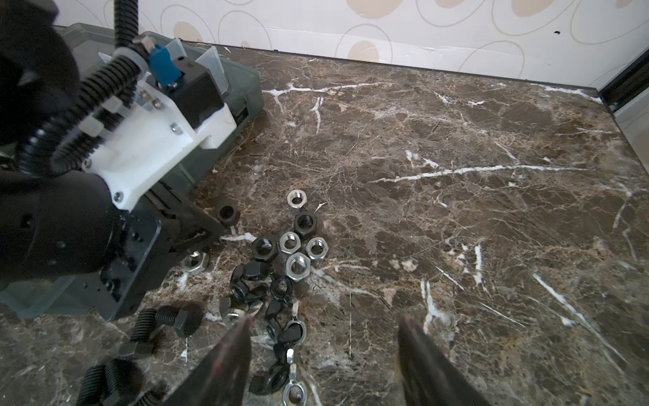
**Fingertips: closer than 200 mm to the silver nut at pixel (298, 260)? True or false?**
true

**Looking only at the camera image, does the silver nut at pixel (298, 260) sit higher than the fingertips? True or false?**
true

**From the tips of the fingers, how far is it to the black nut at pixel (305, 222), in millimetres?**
155 mm

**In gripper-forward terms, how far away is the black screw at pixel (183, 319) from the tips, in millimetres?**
62 mm

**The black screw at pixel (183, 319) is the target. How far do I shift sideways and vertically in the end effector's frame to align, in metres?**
left 0.115 m / down 0.075 m

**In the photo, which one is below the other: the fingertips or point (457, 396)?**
point (457, 396)

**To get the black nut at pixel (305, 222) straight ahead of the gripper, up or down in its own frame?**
down

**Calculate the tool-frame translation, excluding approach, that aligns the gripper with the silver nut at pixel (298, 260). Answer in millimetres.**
left 26 mm / down 61 mm

